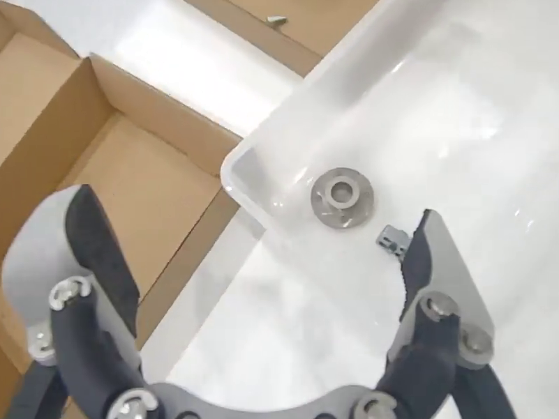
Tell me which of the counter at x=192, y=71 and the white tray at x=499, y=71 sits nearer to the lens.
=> The white tray.
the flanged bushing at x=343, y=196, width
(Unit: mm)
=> 55 mm.
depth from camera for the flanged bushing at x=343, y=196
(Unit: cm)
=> 30.0 cm.
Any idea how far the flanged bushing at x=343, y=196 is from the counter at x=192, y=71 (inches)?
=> 8.6 in.
